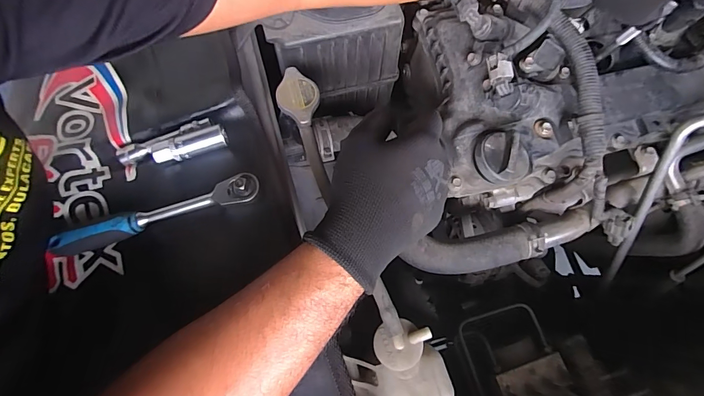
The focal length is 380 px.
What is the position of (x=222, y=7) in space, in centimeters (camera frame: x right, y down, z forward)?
(-8.1, -12.0, 23.7)

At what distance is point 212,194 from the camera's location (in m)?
0.331

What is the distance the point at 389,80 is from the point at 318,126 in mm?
118

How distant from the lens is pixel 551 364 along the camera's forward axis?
0.451 m

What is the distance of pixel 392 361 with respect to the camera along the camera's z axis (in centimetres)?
31.2

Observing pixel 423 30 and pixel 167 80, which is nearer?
pixel 167 80

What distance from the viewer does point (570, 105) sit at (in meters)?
0.417

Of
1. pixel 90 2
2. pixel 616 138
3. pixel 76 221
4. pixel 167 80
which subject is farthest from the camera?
pixel 616 138

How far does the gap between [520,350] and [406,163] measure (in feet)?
1.105

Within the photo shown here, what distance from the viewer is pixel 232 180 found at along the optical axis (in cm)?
33.3

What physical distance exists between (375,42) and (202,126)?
207 millimetres

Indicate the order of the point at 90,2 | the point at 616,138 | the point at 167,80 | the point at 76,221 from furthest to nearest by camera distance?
the point at 616,138 → the point at 167,80 → the point at 76,221 → the point at 90,2

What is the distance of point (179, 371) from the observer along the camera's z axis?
0.740 ft

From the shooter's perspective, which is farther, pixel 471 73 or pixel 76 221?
pixel 471 73

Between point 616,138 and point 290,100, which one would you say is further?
point 616,138

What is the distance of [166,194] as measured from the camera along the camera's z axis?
34.3 centimetres

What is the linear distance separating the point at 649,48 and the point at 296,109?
1.267ft

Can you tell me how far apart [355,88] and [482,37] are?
16.2cm

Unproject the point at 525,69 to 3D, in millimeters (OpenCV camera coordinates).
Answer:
(188, -139, 406)

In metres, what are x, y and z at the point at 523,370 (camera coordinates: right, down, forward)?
(0.204, 0.205, 0.448)

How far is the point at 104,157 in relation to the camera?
373 millimetres

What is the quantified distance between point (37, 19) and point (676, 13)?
50.5 cm

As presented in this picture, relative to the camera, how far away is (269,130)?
37.6cm
